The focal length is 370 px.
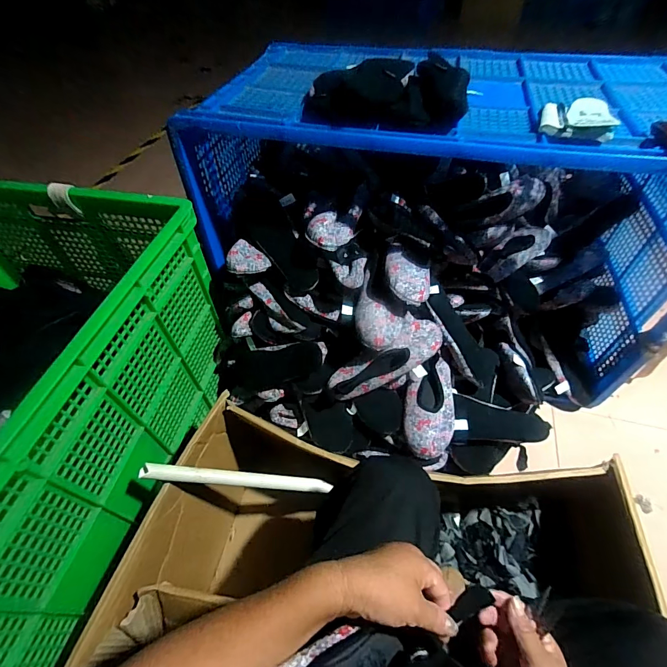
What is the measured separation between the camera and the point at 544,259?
0.966 meters

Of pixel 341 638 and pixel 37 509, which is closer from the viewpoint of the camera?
pixel 341 638

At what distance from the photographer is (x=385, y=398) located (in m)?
0.775

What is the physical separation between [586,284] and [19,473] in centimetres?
117.8

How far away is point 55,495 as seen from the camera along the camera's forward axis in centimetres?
51.8

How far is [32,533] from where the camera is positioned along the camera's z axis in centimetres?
49.1

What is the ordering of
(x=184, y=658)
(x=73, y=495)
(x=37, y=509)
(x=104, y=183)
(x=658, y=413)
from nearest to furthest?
(x=184, y=658) < (x=37, y=509) < (x=73, y=495) < (x=658, y=413) < (x=104, y=183)

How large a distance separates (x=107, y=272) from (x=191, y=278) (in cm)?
31.7

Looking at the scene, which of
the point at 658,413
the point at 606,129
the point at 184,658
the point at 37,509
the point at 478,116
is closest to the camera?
the point at 184,658

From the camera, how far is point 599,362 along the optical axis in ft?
3.205

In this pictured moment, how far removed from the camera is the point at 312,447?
662mm

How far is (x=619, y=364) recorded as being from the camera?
90.0 centimetres

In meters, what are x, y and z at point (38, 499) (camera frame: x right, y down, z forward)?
(-0.391, 0.220, 0.492)

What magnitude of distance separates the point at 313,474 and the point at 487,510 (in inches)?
19.09

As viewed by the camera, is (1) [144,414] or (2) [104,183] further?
(2) [104,183]

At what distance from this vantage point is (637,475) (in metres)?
0.885

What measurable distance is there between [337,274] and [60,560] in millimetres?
637

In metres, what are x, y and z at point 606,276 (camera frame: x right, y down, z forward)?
(0.754, -0.158, 1.024)

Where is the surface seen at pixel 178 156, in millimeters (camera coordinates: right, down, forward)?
(-292, -335, 700)

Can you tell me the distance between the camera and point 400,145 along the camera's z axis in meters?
0.618

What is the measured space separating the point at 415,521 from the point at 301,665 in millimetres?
195

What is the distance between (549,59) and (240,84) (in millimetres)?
747

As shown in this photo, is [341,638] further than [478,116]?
No
